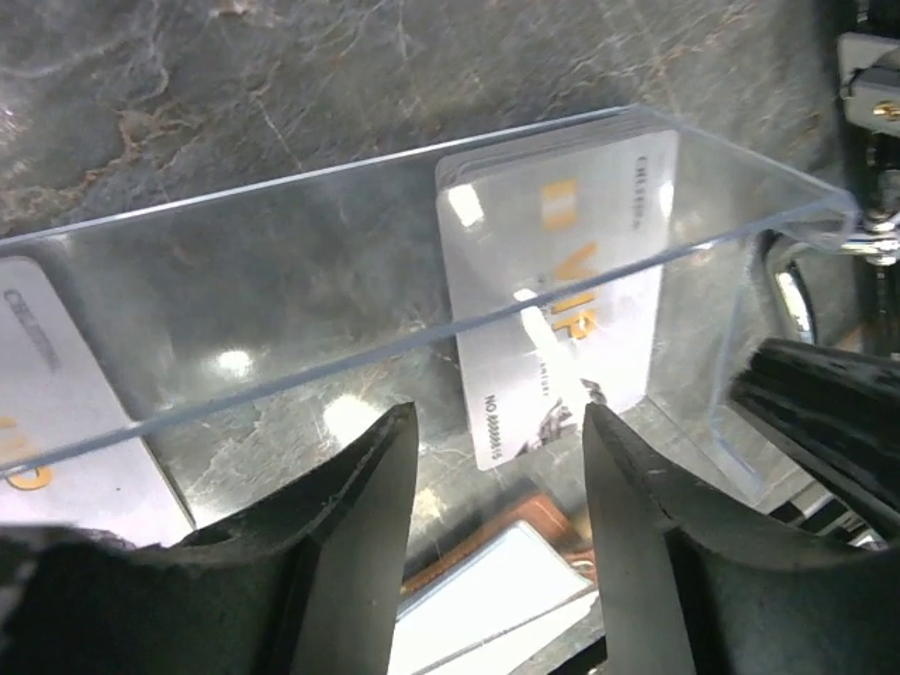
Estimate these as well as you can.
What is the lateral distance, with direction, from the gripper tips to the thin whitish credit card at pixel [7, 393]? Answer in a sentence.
The left-right offset of the thin whitish credit card at pixel [7, 393] with respect to the end effector is 9.9 cm to the left.
